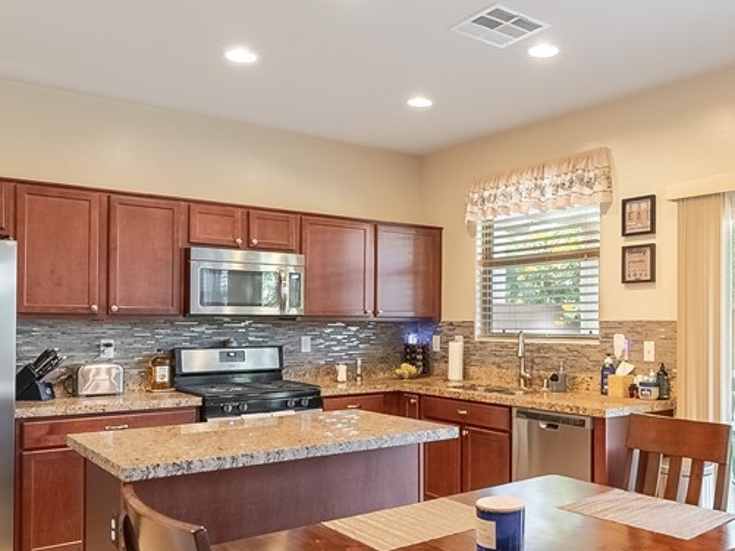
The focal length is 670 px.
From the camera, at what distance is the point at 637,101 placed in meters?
4.03

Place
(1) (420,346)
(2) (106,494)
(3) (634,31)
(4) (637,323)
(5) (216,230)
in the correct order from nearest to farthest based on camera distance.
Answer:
1. (2) (106,494)
2. (3) (634,31)
3. (4) (637,323)
4. (5) (216,230)
5. (1) (420,346)

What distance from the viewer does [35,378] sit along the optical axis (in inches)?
167

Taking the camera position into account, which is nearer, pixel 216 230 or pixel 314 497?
pixel 314 497

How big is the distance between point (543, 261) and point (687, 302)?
1.30 meters

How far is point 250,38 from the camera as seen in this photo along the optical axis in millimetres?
3571

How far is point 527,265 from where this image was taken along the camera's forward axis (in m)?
4.86

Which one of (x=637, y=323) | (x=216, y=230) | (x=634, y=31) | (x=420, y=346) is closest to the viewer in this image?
(x=634, y=31)

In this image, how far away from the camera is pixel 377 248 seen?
5345mm

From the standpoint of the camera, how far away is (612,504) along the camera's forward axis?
1974mm

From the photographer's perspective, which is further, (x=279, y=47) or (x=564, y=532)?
(x=279, y=47)

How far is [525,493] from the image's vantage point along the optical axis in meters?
2.19

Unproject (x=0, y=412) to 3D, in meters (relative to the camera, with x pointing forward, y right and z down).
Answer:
(3.59, -1.77, 0.70)

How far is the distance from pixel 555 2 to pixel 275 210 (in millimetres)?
2627

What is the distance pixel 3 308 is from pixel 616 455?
3.25 metres

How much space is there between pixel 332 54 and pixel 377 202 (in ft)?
6.86

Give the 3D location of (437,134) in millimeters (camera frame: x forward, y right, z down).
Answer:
(5207, 575, -1063)

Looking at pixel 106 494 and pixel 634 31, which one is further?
pixel 634 31

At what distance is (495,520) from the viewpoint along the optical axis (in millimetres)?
1571

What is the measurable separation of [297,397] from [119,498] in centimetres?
231

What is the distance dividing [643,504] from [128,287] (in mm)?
3392

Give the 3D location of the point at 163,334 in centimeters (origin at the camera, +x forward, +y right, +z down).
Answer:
(481, -134, 43)

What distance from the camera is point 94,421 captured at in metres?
3.93
